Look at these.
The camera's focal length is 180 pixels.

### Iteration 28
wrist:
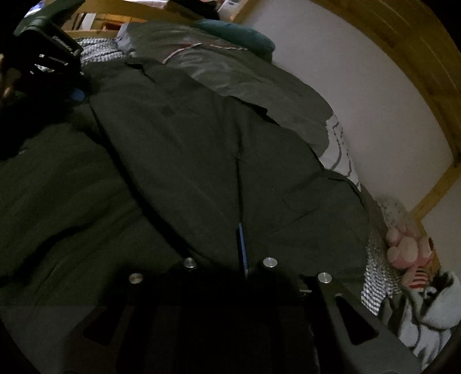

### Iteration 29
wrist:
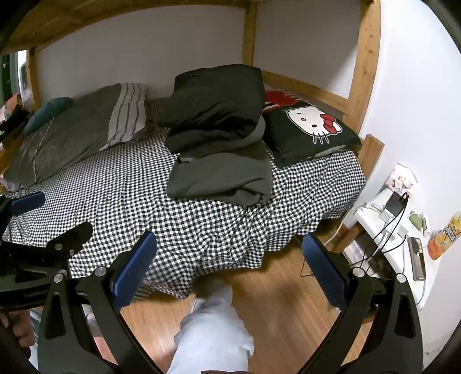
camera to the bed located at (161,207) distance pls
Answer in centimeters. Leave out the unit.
48.9
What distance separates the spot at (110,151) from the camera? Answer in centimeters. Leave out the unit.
69.1
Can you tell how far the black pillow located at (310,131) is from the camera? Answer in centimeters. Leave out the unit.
62.8
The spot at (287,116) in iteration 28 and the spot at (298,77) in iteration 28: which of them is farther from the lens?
spot at (298,77) in iteration 28
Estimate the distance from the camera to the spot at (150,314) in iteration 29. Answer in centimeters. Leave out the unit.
63.9
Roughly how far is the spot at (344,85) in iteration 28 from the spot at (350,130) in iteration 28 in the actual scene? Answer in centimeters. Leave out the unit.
28.2
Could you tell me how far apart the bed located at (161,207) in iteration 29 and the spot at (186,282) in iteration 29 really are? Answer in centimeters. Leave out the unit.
22.5
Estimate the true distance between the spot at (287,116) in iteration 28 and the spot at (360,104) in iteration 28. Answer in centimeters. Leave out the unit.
76.4
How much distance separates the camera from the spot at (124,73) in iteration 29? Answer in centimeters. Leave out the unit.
97.9
